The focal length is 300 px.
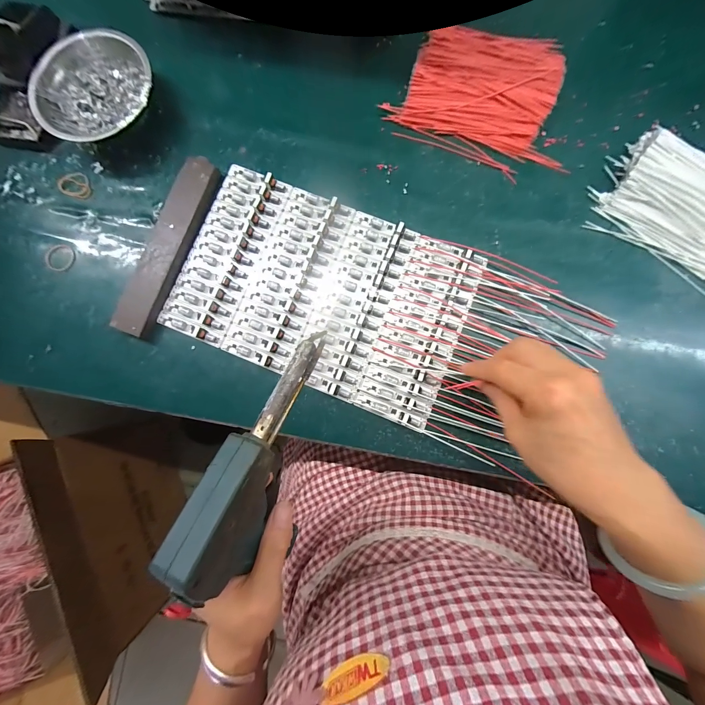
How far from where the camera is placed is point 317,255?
31.8 centimetres

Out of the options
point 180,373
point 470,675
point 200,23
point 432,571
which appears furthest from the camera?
point 200,23

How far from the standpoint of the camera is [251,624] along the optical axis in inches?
7.98

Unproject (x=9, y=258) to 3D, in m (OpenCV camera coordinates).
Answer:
(-0.388, -0.106, 0.340)

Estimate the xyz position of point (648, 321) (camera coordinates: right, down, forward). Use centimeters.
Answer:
(30.4, -3.2, 31.0)

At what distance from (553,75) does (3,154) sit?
611 mm

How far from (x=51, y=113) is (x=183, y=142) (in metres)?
0.129

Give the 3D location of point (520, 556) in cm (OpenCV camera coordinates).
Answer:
(17.2, 20.9, 30.8)

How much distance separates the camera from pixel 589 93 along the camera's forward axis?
1.079 feet

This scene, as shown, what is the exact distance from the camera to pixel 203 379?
32.3 centimetres

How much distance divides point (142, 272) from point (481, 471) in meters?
0.403

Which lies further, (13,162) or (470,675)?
(13,162)

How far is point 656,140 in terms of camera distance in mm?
300

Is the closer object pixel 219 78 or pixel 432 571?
pixel 432 571

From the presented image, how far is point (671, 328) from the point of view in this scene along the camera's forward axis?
306 millimetres

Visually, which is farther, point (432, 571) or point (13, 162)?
point (13, 162)

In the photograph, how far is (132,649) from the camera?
40.42 inches

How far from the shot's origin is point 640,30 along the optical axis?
33.0cm

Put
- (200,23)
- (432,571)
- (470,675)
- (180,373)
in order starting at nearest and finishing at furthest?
(470,675)
(432,571)
(180,373)
(200,23)

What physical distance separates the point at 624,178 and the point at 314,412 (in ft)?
1.316

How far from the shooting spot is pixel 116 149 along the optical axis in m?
0.342

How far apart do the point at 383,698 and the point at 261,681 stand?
0.146 metres

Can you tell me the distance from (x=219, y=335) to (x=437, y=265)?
24.1cm
